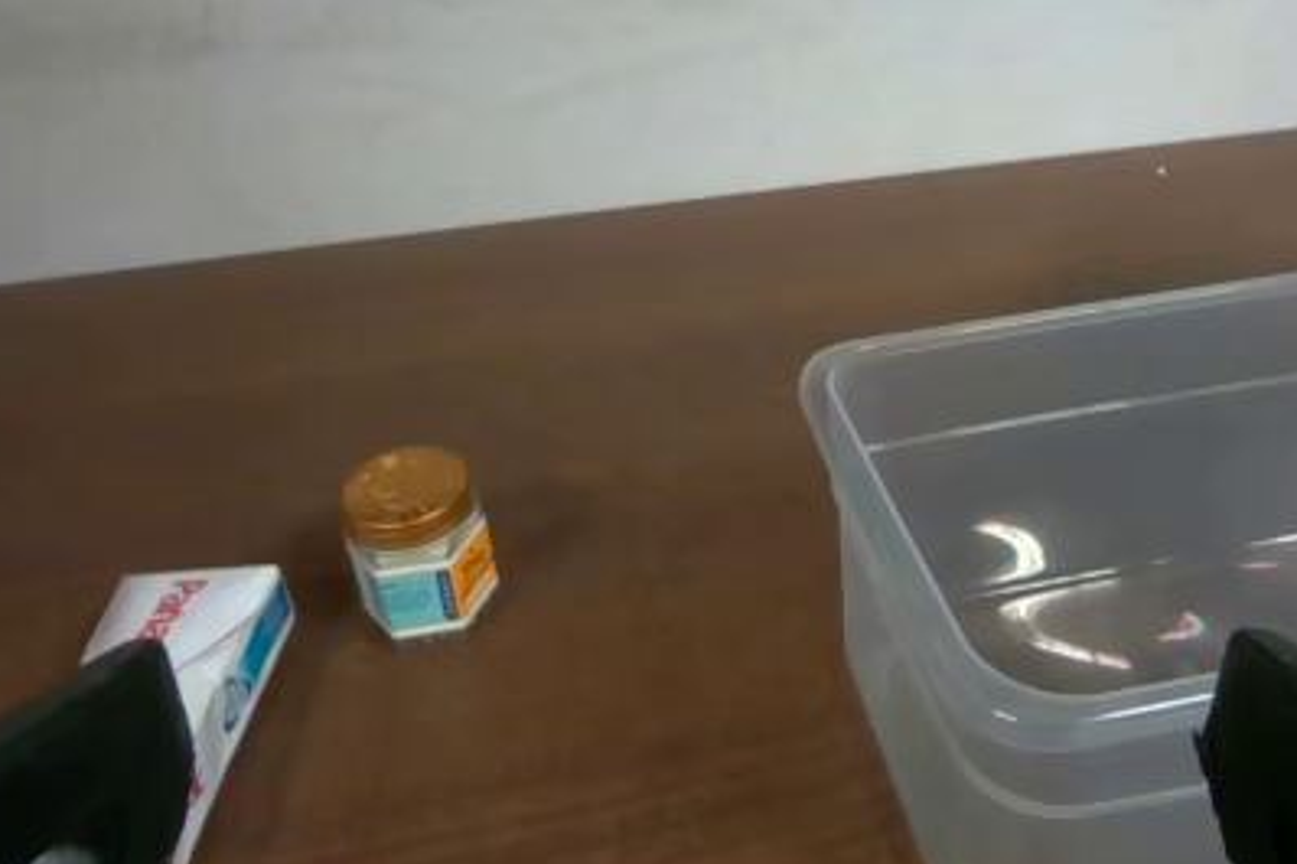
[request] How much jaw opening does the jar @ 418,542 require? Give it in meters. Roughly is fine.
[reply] About 0.04 m.
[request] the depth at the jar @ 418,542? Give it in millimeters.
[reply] 318 mm from the camera.
